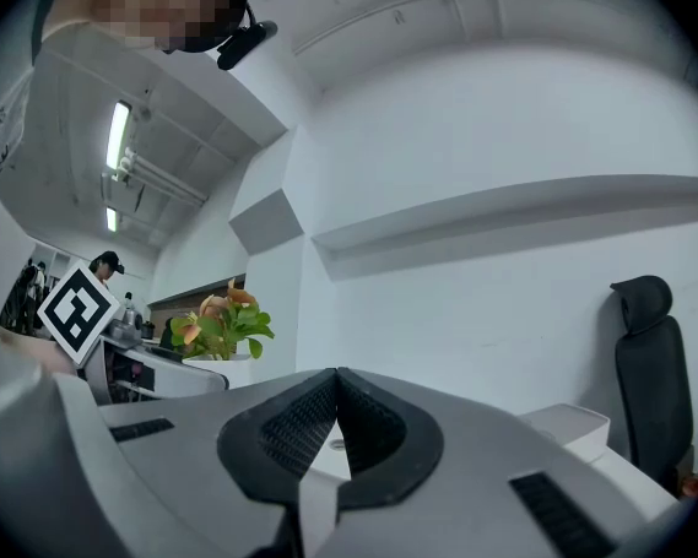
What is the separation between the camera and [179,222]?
9.507 ft

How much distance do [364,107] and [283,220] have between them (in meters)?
0.893

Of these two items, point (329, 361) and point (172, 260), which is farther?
point (172, 260)

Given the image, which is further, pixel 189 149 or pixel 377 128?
pixel 189 149

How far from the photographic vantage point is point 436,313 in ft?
1.973

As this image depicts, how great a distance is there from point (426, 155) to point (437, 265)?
0.419 meters

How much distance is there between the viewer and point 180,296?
5.693 ft

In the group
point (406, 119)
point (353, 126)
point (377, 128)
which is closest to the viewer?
point (406, 119)

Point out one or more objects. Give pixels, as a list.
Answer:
- flower (222, 321)

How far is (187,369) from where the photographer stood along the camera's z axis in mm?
117

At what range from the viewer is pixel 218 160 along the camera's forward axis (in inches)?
73.03

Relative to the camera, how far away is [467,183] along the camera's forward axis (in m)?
0.500

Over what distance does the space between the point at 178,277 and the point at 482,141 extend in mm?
2962

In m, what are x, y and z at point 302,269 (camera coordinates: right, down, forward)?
(-0.175, -0.037, 0.683)

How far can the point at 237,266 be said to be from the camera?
1.068 m

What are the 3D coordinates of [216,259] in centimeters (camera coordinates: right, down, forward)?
(-105.7, -15.7, 127.7)

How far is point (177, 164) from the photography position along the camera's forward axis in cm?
184.7

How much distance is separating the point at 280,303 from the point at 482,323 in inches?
28.24
